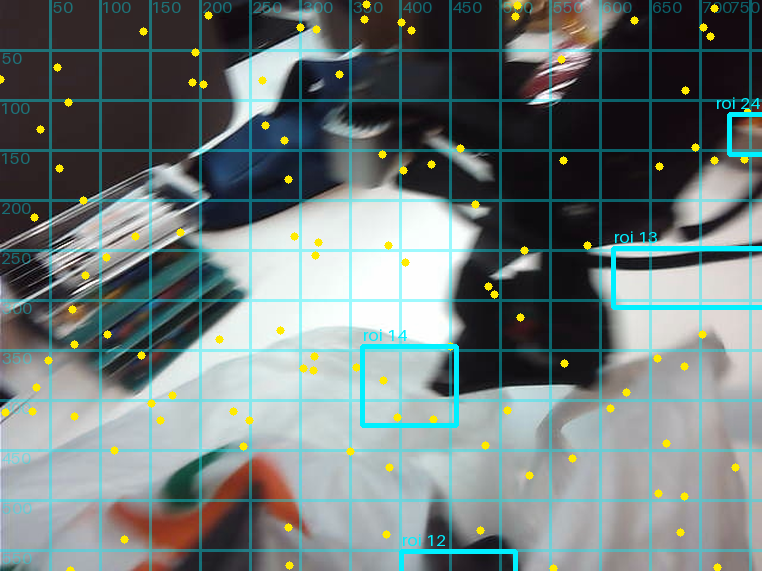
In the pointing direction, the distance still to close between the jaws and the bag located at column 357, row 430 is 21.2 cm.
